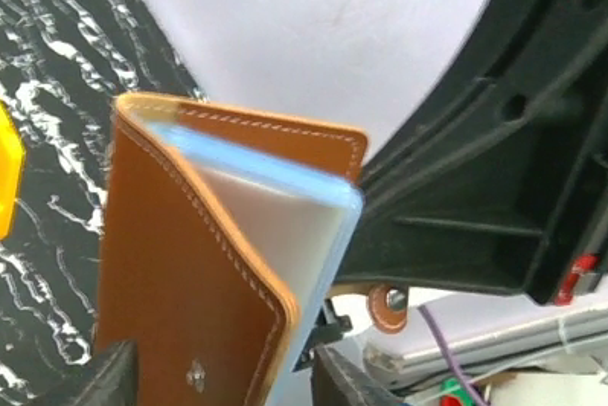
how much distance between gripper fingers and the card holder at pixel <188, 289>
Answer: 1.9 centimeters.
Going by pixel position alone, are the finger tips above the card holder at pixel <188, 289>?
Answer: No.
